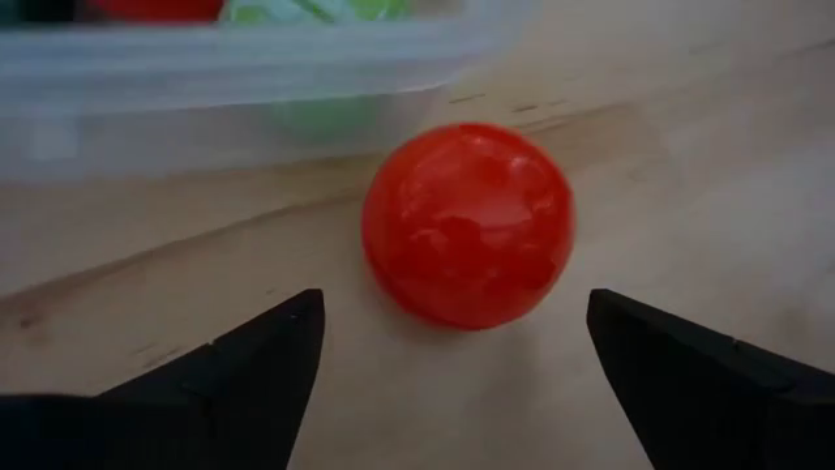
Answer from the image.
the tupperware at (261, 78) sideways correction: Left 4 cm
